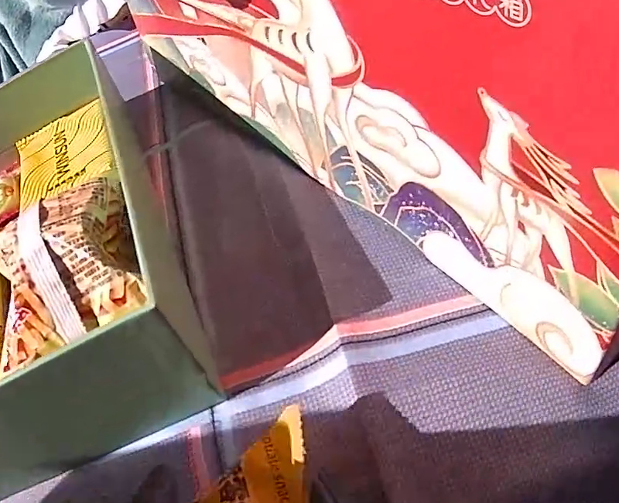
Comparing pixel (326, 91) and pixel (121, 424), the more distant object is pixel (326, 91).
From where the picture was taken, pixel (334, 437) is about 179 mm away.
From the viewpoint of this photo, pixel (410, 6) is 150 mm away.
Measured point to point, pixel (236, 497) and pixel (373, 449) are 63 mm apart.
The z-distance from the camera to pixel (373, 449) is 174 mm.
